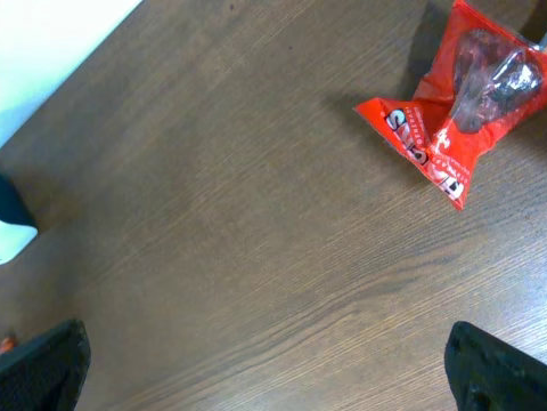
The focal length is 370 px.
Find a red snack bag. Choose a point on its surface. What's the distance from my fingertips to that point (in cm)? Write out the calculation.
Where the fingertips would meet: pixel (264, 340), depth: about 9.5 cm
Red snack bag: pixel (492, 80), depth: about 28.3 cm
Forward = object depth - fingertip depth = 28.3 - 9.5 = 18.8 cm
Right of the fingertips: about 17.6 cm
Down from the fingertips: about -13.0 cm
Distance = sqrt(forward^2 + right^2 + down^2) = sqrt(18.8^2 + 17.6^2 + (-13.0)^2) = 28.8 cm
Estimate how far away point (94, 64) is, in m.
0.460
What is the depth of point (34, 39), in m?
0.409
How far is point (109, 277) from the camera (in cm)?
45.0
